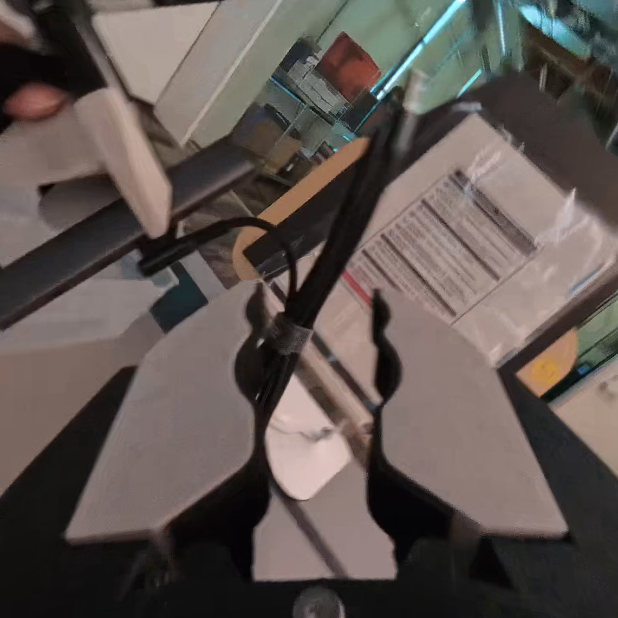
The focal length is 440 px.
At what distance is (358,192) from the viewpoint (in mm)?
179

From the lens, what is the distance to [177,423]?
0.08 m

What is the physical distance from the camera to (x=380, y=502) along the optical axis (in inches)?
2.90

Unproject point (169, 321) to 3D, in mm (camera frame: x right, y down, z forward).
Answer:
(-176, 17, 565)

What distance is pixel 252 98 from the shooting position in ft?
11.53

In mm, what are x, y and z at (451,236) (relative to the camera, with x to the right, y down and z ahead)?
(152, -75, 454)

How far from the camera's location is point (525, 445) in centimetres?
7.4

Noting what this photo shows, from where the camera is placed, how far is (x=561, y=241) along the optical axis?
426 millimetres

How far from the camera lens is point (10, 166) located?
0.17 m

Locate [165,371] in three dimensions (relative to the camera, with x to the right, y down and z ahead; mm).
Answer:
(-30, 13, 94)

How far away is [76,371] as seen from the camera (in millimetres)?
421

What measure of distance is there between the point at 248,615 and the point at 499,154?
49.7 centimetres

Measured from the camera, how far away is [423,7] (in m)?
4.68

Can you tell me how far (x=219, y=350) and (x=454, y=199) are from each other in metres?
0.42
